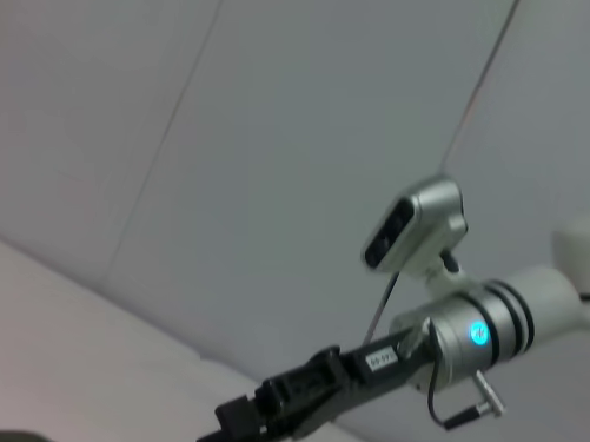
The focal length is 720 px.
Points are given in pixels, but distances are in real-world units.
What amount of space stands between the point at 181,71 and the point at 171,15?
0.08 metres

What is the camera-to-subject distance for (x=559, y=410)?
77.8cm

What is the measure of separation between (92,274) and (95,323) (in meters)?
0.17

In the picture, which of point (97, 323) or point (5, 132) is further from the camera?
point (5, 132)

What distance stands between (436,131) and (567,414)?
0.35 metres

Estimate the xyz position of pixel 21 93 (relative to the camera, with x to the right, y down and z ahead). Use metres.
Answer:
(-0.414, -0.193, 1.103)

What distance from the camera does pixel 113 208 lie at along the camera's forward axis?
3.381 ft

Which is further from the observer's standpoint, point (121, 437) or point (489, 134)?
point (489, 134)

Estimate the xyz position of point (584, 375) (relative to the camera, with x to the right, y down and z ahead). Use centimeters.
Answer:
(31.0, 16.5, 77.0)

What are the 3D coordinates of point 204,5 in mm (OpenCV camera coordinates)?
(-126, -300, 1004)

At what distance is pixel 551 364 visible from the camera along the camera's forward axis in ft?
2.57

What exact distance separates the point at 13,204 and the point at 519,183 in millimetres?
734

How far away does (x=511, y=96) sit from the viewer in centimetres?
82.9

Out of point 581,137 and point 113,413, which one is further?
point 581,137

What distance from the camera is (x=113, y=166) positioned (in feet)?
3.40

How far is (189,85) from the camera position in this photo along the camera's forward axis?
1.00 m

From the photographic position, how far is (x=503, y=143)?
825mm

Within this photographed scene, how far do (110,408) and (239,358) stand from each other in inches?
12.32

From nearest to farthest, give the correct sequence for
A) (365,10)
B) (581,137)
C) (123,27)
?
(581,137)
(365,10)
(123,27)

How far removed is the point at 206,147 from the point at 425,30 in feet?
1.07

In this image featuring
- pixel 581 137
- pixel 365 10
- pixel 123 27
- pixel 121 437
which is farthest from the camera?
pixel 123 27

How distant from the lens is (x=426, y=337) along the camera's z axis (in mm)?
518

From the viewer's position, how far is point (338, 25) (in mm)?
925
